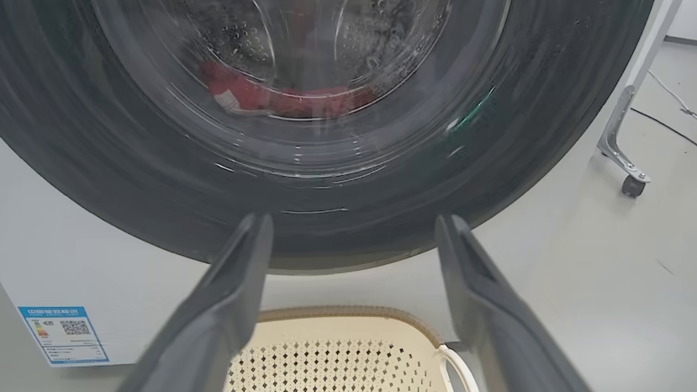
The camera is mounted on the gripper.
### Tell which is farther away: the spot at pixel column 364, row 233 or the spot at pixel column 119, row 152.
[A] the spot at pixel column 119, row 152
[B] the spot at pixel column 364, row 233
B

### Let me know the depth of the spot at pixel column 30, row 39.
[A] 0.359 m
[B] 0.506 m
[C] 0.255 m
C

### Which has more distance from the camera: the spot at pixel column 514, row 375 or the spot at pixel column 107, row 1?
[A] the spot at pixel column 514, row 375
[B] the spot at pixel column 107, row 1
B

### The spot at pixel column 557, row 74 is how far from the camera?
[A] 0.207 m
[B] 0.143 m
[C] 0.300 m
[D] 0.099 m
C

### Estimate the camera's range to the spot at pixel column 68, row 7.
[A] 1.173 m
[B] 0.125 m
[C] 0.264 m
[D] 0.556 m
C

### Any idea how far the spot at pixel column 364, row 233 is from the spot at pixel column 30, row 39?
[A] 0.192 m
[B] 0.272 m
B

